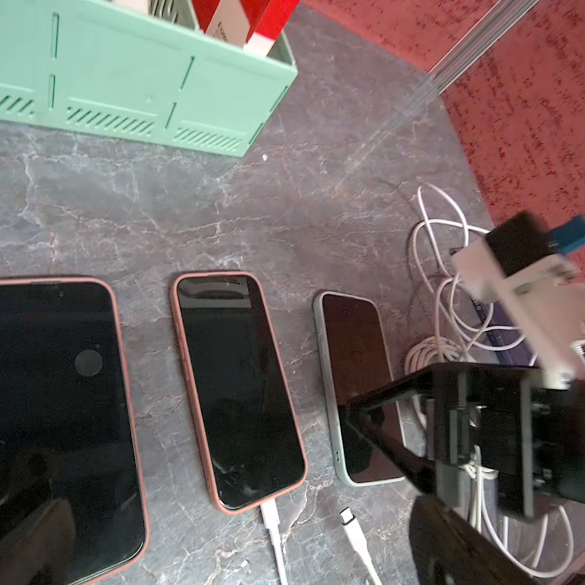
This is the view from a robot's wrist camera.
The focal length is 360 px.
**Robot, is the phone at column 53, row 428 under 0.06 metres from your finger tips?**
No.

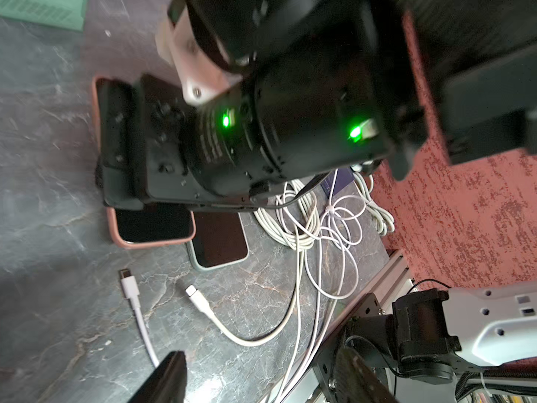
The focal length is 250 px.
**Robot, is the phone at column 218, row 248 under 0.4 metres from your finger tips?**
Yes.

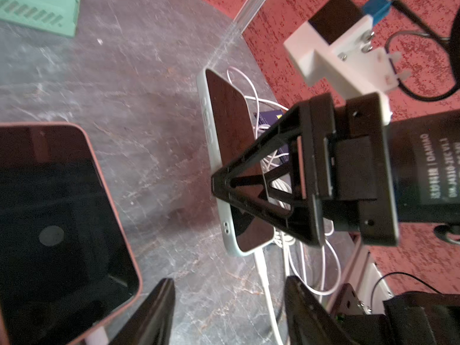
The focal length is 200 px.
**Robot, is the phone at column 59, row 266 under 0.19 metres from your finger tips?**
Yes.

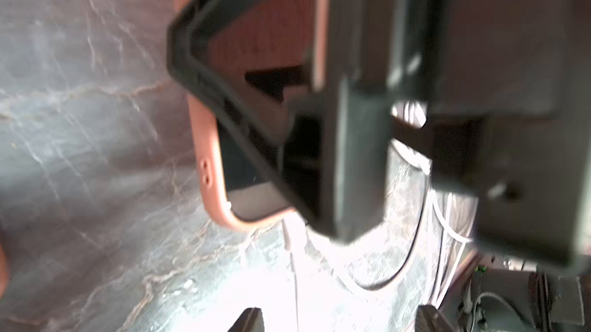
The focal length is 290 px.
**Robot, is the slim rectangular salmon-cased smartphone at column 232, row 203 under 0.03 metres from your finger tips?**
No.

